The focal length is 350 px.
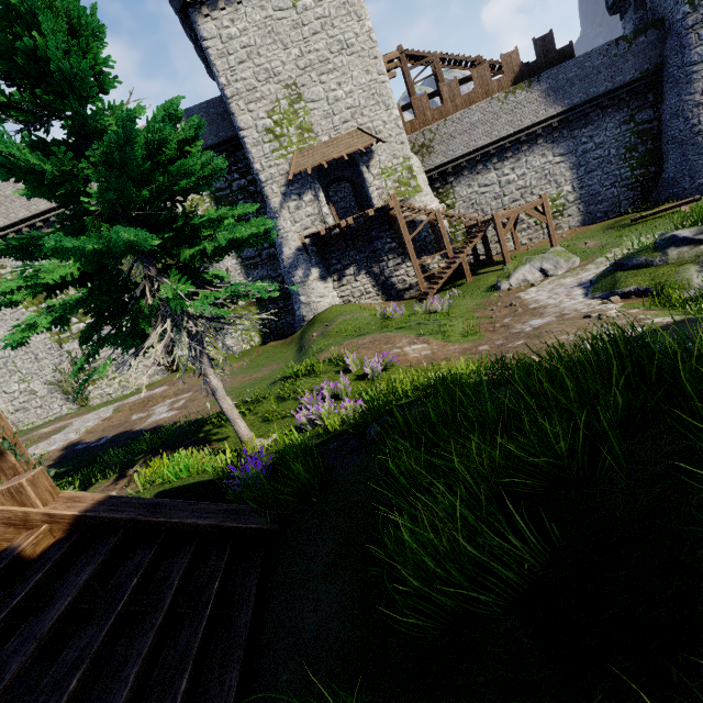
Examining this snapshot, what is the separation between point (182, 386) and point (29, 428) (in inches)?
508

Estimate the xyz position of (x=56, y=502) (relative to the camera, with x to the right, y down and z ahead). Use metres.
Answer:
(-3.33, 1.71, 3.97)

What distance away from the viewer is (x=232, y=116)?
70.4 ft

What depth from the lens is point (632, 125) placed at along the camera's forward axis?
22.7 meters

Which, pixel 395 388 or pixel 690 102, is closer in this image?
pixel 395 388

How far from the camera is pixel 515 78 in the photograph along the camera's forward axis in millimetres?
23000

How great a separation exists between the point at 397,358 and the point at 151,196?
25.3 ft

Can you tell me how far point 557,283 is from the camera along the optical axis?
588 inches

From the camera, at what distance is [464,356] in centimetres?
1029

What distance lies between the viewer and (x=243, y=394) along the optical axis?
16719 millimetres

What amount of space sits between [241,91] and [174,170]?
19.3 meters

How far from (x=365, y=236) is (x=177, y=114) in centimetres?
1721

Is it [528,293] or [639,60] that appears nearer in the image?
[528,293]

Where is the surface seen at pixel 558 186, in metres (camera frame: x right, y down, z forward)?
(14.32, -11.43, 24.31)

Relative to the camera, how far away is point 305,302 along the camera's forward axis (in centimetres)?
2353

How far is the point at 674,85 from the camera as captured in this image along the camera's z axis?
2042 centimetres

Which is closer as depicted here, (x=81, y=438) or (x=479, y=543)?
(x=479, y=543)

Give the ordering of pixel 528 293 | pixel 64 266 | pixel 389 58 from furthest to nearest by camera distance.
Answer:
pixel 389 58 > pixel 528 293 > pixel 64 266

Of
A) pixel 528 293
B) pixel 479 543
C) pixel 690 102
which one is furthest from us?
pixel 690 102

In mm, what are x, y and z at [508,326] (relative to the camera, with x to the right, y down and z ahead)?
(5316, -839, 11938)

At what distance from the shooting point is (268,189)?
2231 cm

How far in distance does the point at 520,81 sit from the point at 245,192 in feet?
64.7

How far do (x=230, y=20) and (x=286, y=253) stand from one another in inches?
520
